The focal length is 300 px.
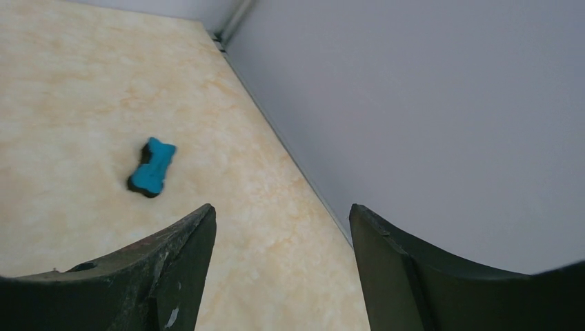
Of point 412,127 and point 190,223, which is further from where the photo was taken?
point 412,127

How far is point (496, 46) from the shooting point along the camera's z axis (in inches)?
16.17

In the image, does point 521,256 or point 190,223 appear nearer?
point 190,223

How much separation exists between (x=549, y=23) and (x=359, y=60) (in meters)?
0.254

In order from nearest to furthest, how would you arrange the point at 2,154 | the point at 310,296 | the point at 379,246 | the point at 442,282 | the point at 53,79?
the point at 442,282 → the point at 379,246 → the point at 2,154 → the point at 53,79 → the point at 310,296

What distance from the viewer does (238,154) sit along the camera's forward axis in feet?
1.579

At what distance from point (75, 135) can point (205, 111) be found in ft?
0.629

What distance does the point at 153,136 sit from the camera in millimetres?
395

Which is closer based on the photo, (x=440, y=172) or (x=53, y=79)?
(x=53, y=79)

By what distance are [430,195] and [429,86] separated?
18.4 cm

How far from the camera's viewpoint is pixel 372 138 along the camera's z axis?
1.788ft

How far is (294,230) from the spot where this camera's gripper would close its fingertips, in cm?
33.7

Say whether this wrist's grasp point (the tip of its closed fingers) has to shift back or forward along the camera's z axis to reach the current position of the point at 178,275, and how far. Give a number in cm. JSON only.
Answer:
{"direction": "back", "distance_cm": 5.3}

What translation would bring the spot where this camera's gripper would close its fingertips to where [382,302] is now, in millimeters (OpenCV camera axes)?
(34, 25, -49)

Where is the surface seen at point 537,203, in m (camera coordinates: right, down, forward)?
(0.361, 0.052, 0.434)

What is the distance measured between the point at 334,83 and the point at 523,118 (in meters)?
0.299

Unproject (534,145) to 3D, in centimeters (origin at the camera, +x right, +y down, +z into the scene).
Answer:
(34.2, -3.2, 41.6)

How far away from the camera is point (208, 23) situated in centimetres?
62.0

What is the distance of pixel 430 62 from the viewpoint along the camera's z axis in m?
0.460

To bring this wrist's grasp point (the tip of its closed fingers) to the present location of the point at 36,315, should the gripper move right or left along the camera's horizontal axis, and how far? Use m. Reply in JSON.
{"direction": "left", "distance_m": 0.036}

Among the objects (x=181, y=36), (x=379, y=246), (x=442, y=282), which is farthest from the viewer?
(x=181, y=36)

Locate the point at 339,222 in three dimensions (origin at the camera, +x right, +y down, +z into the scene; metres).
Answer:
(0.088, 0.105, 0.571)

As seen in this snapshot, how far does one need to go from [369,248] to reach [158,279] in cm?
7.5

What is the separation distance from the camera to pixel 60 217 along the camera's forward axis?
0.283 metres

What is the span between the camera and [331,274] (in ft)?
1.571

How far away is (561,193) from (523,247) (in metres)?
0.100

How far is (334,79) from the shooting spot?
0.554 metres
